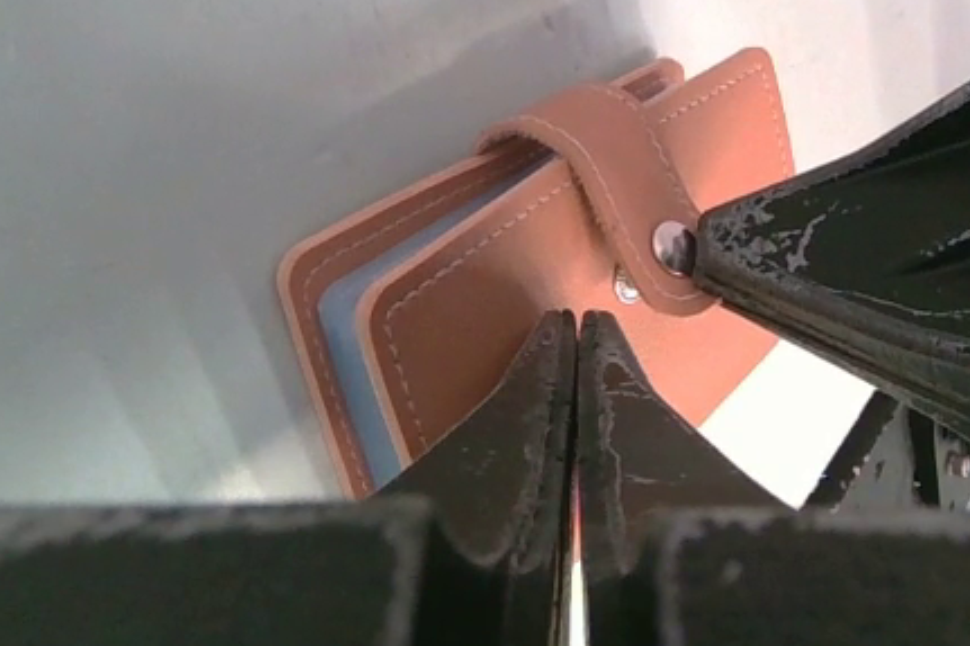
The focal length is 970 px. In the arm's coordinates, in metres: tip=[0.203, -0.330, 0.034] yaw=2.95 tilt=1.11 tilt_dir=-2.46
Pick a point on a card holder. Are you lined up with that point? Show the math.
Card holder: pixel (494, 291)
Where the gripper would land if lowered vertically: (575, 330)
Error right in the image ≈ -0.014 m
Error up in the image ≈ 0.008 m
Image right, in the arm's axes = (cos(yaw), sin(yaw)) = (cos(2.95), sin(2.95)) = (-0.982, 0.190)
Image up, in the arm's axes = (-sin(yaw), cos(yaw)) = (-0.190, -0.982)
Move = error right · image right + error up · image up = -0.014 · (-0.982, 0.190) + 0.008 · (-0.190, -0.982) = (0.012, -0.011) m
New position = tip + move = (0.203, -0.330) + (0.012, -0.011) = (0.215, -0.341) m
Distance to move = √(0.012² + (-0.011)²) = 0.016 m
Lined up (within 0.02 m)? 0.016 < 0.02, so yes
